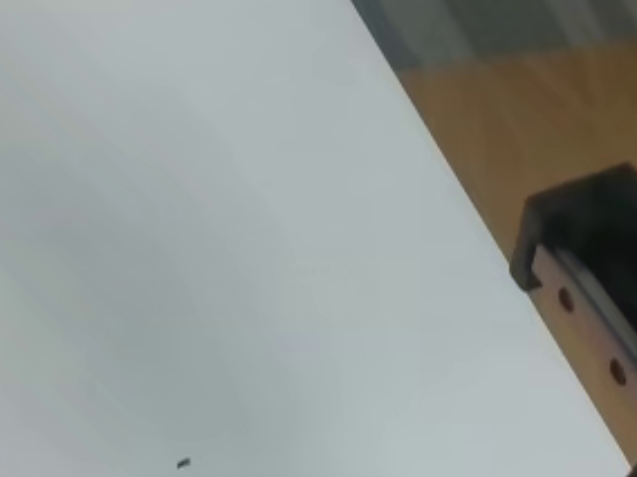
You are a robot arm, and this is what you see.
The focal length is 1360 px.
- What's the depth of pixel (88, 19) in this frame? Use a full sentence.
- From where the picture was taken, pixel (88, 19) is about 1.9 feet away.
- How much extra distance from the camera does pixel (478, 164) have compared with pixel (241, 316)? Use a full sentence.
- The additional distance from the camera to pixel (478, 164), beyond pixel (241, 316), is 6.7 feet.
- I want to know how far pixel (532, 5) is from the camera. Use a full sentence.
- The depth of pixel (532, 5) is 10.5 feet.
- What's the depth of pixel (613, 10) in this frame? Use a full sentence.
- The distance from the camera to pixel (613, 10) is 11.9 feet.
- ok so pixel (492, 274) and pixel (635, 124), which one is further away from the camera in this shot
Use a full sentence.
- For pixel (492, 274) versus pixel (635, 124), the deeper object is pixel (635, 124).
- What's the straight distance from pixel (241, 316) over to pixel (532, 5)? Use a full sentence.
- As the crow flies, pixel (241, 316) to pixel (532, 5) is 9.1 feet.
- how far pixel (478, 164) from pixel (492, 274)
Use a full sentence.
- In the real scene, pixel (478, 164) and pixel (492, 274) are separated by 6.1 feet, point to point.
